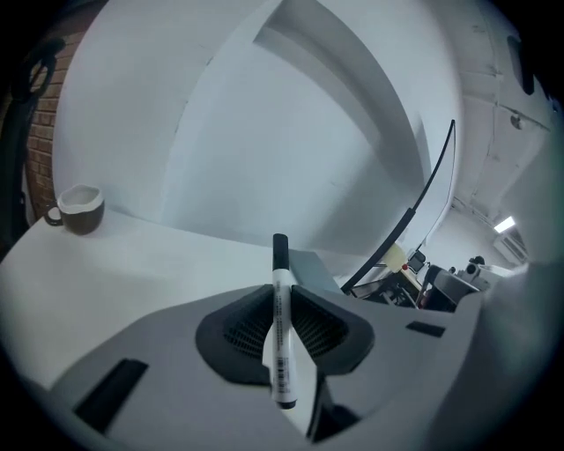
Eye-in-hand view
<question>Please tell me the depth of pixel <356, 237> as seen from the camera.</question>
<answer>37.3 in</answer>
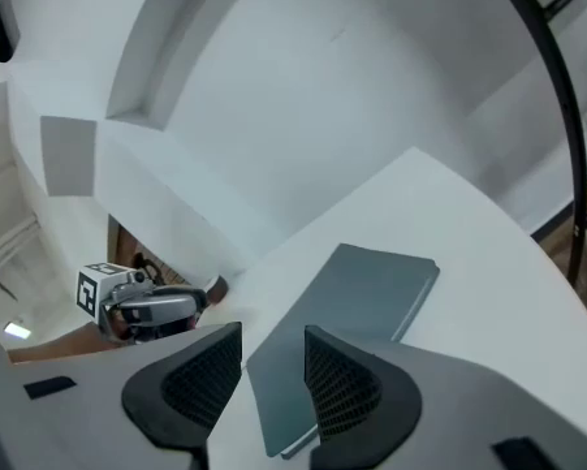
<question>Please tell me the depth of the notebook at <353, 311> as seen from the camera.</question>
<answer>7.5 in</answer>
